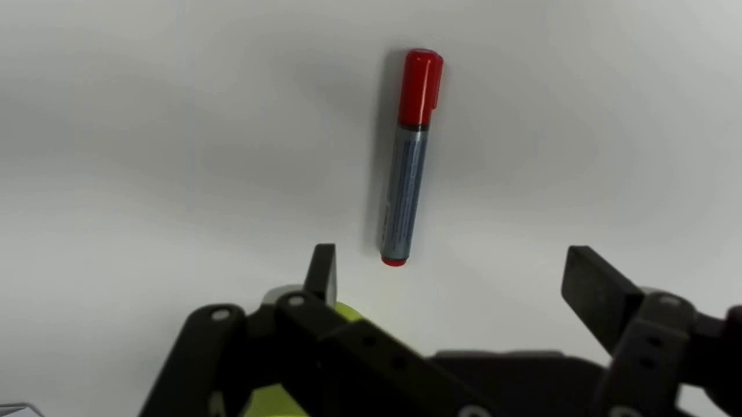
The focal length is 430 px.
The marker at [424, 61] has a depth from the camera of 21.3 centimetres.
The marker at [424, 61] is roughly 1.7 centimetres across.
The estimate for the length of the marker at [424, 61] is 12.9 centimetres.
